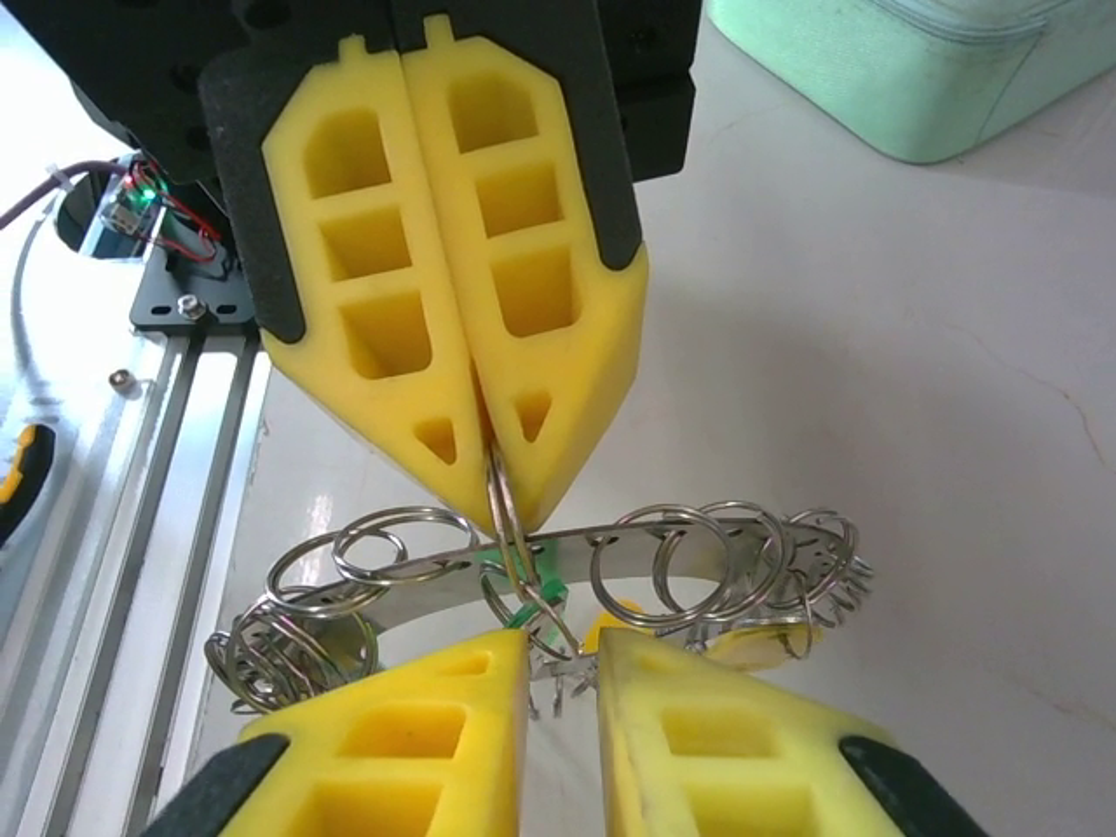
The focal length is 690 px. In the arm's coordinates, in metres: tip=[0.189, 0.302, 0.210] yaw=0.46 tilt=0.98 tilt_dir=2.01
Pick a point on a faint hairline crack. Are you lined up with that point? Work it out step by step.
Faint hairline crack: at (1099, 452)
Where the gripper would land if it went straight down: (547, 755)
Offset right in the image ≈ 0.267 m
Offset up in the image ≈ 0.133 m
Image right, in the arm's axes = (cos(yaw), sin(yaw)) = (cos(0.46), sin(0.46)) = (0.896, 0.444)
Image up, in the arm's axes = (-sin(yaw), cos(yaw)) = (-0.444, 0.896)
Move = offset right × image right + offset up × image up = 0.267 × (0.896, 0.444) + 0.133 × (-0.444, 0.896) = (0.180, 0.238) m
New position = tip + move = (0.189, 0.302) + (0.180, 0.238) = (0.369, 0.540) m
Distance to move = √(0.180² + 0.238²) = 0.298 m
Lined up (within 0.02 m)? 0.298 ≥ 0.02, so no
